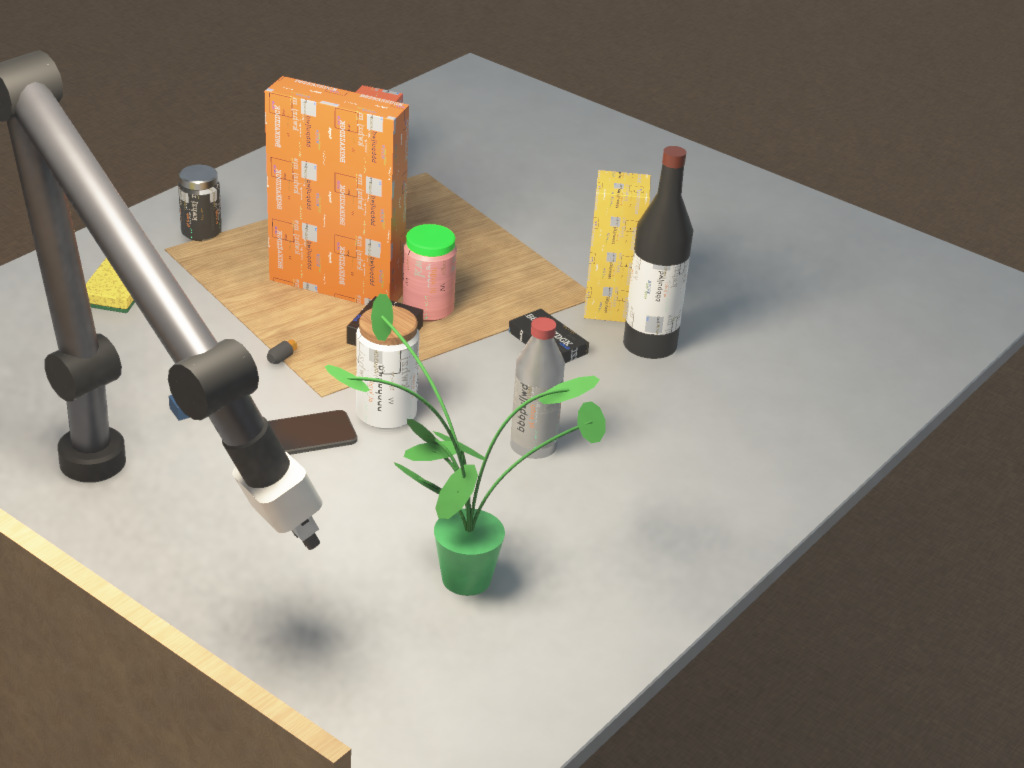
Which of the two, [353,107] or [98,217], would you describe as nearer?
[98,217]

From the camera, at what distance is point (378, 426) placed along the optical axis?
2.174 meters

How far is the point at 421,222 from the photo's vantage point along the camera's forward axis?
8.581 ft

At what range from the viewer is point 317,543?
1802mm

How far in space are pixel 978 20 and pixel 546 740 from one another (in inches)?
153.72

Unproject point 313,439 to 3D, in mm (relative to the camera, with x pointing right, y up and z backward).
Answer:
(-250, -70, -2142)

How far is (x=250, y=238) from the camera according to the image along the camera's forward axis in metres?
2.545

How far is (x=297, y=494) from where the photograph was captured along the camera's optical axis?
1736mm

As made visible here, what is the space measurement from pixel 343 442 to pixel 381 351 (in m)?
0.130

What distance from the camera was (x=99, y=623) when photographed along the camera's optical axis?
1478 mm

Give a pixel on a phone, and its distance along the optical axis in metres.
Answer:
(314, 431), 2.156 metres

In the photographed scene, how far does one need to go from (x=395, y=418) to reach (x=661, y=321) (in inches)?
15.86

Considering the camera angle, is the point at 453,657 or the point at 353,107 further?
the point at 353,107

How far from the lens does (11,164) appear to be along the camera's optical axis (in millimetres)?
4029

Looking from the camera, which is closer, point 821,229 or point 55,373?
point 55,373

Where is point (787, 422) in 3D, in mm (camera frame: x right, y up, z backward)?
(364, -51, -2248)

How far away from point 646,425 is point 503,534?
14.88 inches

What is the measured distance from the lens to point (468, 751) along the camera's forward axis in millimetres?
1743
